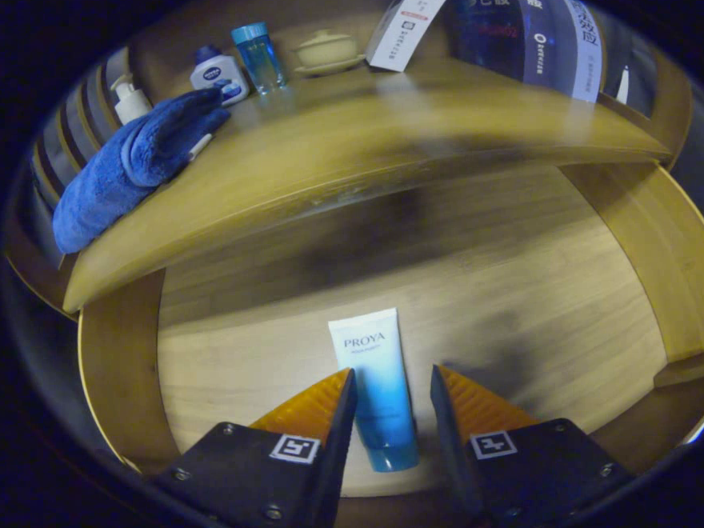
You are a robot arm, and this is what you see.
Checking the countertop @ x=358, y=151 against the white-and-blue tube @ x=377, y=383, the one with less depth is the countertop.
The real-world distance between the point at x=530, y=408 and the point at x=336, y=407 is approximately 5 inches.
In terms of distance to the camera, between the point at x=477, y=424 and the point at x=530, y=408 the larger belongs to the point at x=530, y=408.
